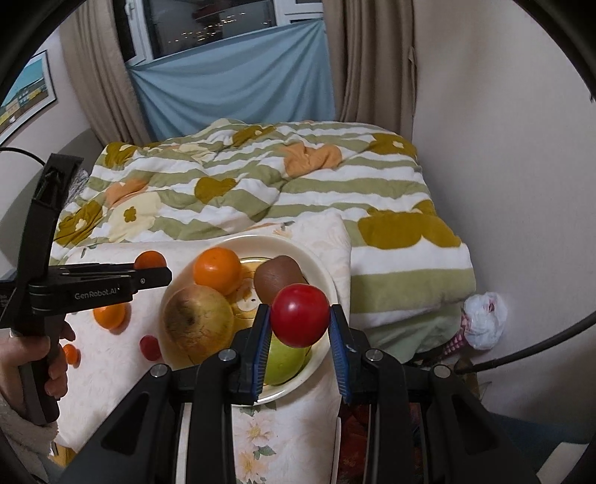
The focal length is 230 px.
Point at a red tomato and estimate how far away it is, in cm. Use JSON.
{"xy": [298, 316], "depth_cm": 10.4}
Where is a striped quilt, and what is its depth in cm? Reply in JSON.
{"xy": [232, 177], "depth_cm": 78.3}
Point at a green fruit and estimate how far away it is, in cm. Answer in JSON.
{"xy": [286, 360], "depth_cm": 17.2}
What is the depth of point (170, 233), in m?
0.615
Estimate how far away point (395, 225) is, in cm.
44.4
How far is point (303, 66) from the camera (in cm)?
99.2
